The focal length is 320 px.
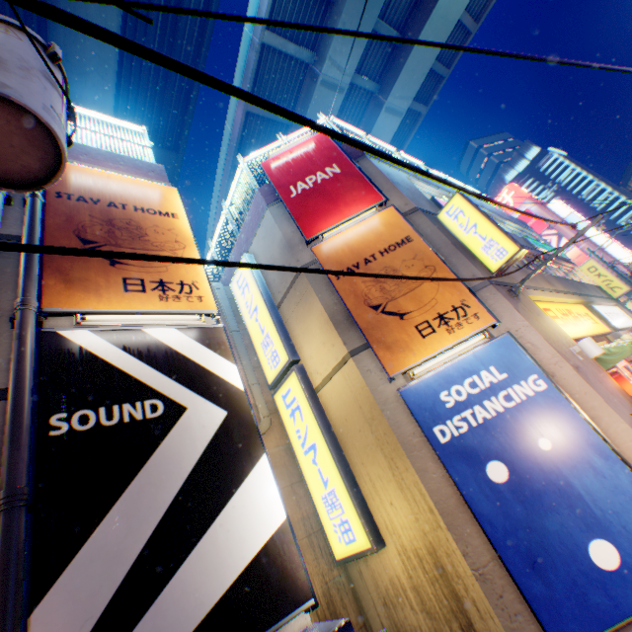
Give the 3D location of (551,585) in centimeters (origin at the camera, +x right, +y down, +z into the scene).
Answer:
(362, 413, 486)

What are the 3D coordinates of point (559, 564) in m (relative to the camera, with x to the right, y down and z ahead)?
(3.81, 3.88, 4.94)

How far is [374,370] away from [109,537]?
17.6 feet

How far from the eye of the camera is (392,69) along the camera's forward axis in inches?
827

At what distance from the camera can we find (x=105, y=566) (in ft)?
10.5

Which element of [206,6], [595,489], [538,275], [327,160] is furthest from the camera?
[206,6]

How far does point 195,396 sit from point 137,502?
150 cm

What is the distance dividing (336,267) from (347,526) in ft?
20.6

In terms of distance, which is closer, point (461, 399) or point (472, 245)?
point (461, 399)

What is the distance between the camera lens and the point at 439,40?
1994 centimetres

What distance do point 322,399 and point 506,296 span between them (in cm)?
516

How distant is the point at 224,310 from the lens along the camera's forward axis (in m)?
11.3

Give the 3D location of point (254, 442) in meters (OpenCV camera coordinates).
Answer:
(-0.93, 1.92, 4.78)

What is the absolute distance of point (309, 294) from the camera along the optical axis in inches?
344

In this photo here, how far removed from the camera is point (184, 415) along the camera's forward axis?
4551 millimetres

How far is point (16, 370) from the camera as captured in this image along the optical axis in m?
3.79

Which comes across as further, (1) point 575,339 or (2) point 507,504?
(1) point 575,339

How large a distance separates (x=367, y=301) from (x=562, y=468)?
485 centimetres

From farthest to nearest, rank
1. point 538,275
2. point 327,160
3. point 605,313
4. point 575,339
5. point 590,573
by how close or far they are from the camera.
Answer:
point 605,313
point 538,275
point 327,160
point 575,339
point 590,573

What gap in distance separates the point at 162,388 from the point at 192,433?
805mm

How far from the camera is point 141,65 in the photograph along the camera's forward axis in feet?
56.6

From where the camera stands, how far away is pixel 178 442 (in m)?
4.27

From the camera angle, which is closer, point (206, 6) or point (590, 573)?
point (590, 573)
